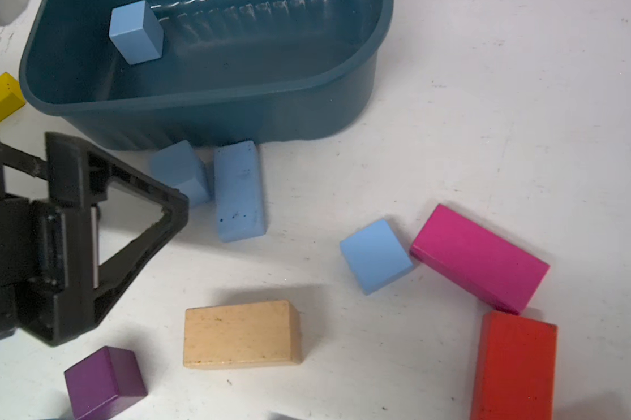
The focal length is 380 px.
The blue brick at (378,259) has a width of 30 mm.
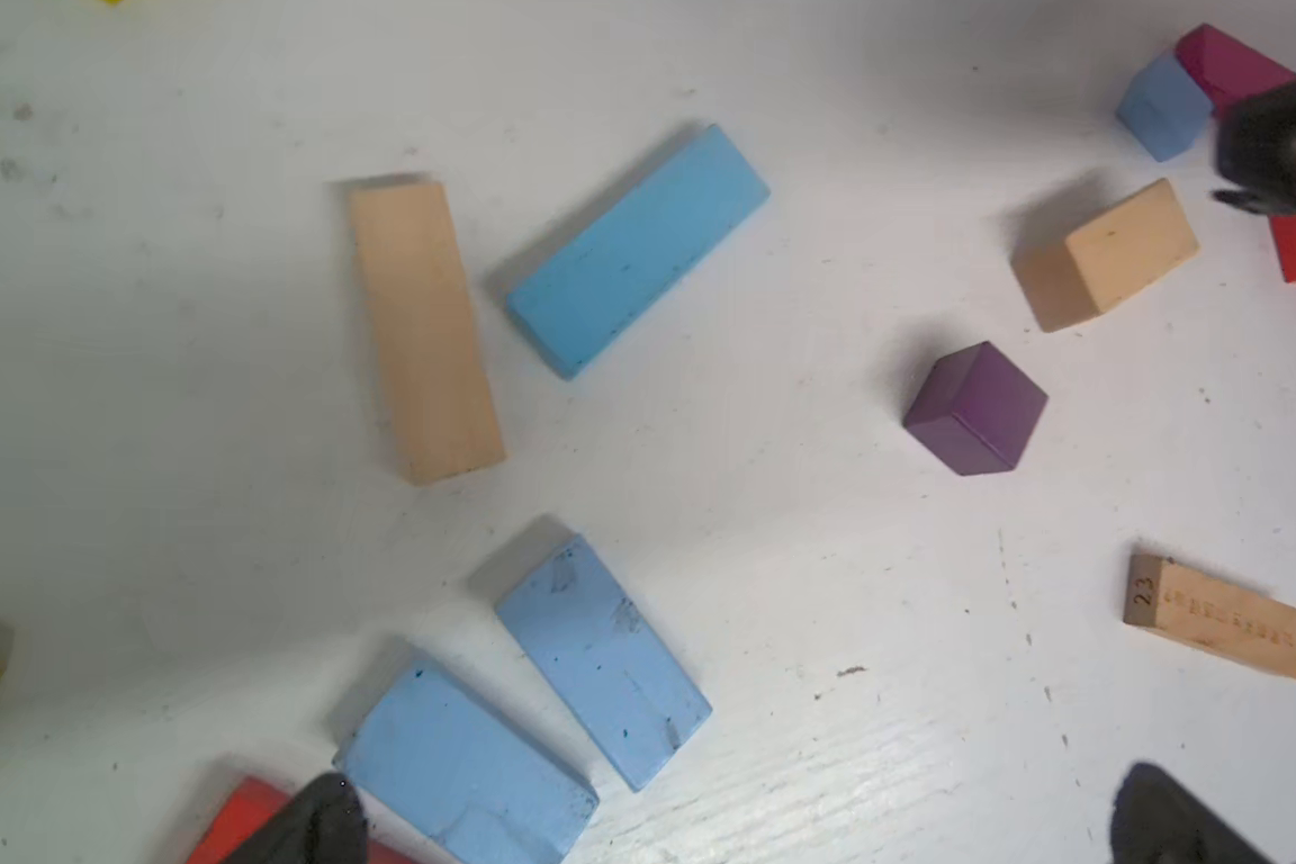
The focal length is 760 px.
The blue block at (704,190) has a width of 28 mm.
